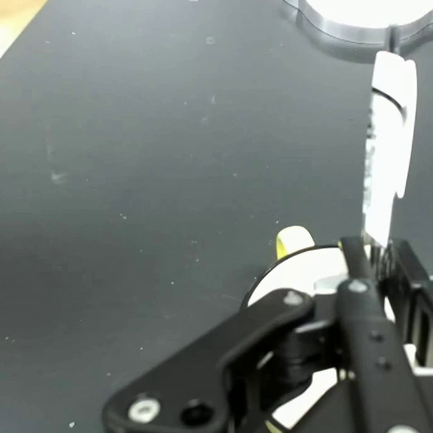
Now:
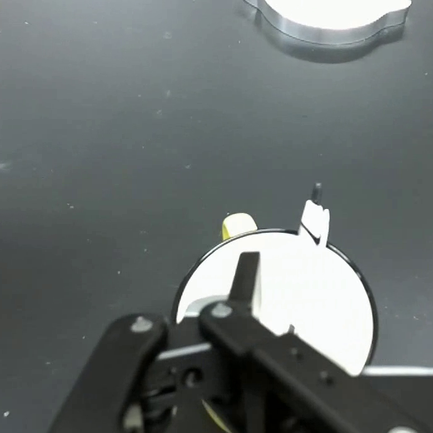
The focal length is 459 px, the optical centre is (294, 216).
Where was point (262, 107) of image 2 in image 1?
[307, 112]
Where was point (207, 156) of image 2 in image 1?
[254, 164]
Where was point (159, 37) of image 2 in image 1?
[202, 43]
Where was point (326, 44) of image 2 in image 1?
[369, 43]
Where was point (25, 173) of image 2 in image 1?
[79, 184]
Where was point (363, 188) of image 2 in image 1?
[413, 194]
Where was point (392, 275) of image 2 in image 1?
out of view
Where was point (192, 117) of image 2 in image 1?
[238, 123]
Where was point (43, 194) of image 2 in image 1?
[97, 206]
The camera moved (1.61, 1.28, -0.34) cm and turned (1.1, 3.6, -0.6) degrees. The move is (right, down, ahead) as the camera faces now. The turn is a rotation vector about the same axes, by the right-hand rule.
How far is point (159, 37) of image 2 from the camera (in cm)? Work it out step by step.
Same point in image 1: (202, 43)
Lens distortion: small
Without the rotation = (202, 43) rotated by (-1.1, -3.6, 0.6) degrees = (174, 49)
Parallax in x = 174 − 159 = 15 px
Pixels from centre = 174 − 294 = -120 px
Depth = (focal length × move right − pixels from centre × move ahead) / parallax = (459 × 1.61 − (-120) × (-0.34)) / 15 = (738.99 − 40.8) / 15 = 698.19 / 15 = 46.5 cm
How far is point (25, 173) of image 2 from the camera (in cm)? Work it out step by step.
Same point in image 1: (79, 184)
Lens distortion: small
Without the rotation = (79, 184) rotated by (-1.1, -3.6, 0.6) degrees = (43, 189)
Parallax in x = 43 − 25 = 18 px
Pixels from centre = 43 − 294 = -251 px
Depth = (focal length × move right − pixels from centre × move ahead) / parallax = (459 × 1.61 − (-251) × (-0.34)) / 18 = (738.99 − 85.34) / 18 = 653.65 / 18 = 36.3 cm
